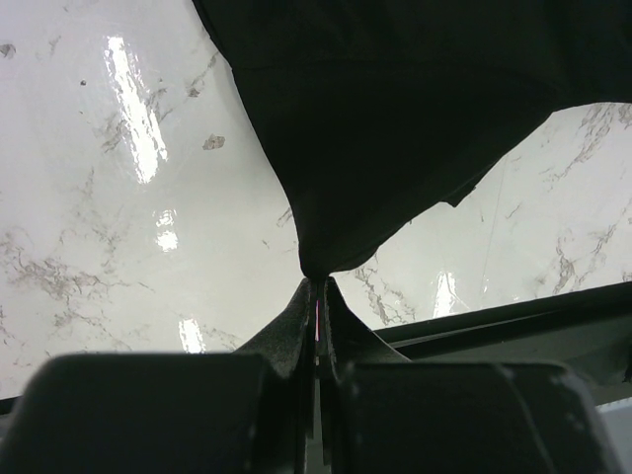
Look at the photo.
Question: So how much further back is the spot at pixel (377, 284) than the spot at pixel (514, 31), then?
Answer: 5.7 centimeters

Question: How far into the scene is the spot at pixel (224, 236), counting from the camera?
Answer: 21.3 centimeters

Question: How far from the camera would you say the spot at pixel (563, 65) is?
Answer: 20.9 centimeters

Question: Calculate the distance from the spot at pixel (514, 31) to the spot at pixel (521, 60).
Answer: 1.6 centimeters

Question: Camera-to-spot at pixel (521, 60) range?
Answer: 20.4 centimeters

